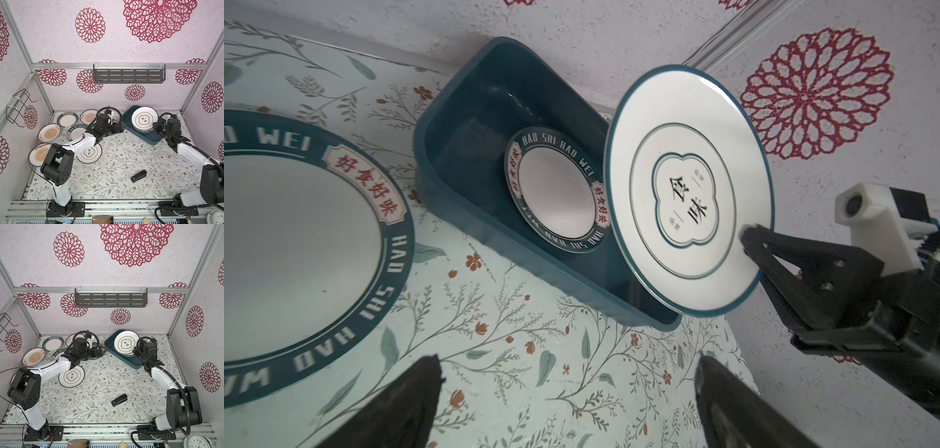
Query: Estimate the camera's range to the vine-print countertop at 504,311. (in mm) Just the number.
Result: 273
Query: If you stretched a string from the vine-print countertop at 504,311 straight to the spot at pixel 266,406, how long would it be in mm? Just the number.
Result: 165
Query: So how far away from us is the spot at pixel 291,10 in this picture in mm? Just the number.
Result: 246
Query: Along the viewing direction, how far away is the spot at pixel 755,69 in mm? Just the number.
Result: 562
Query: is the spot at pixel 817,174 nearer to camera compared to the spot at pixel 266,406
(yes/no)
Result: No
Query: closer to camera: the spot at pixel 554,90 or the spot at pixel 597,384?
Result: spot at pixel 597,384
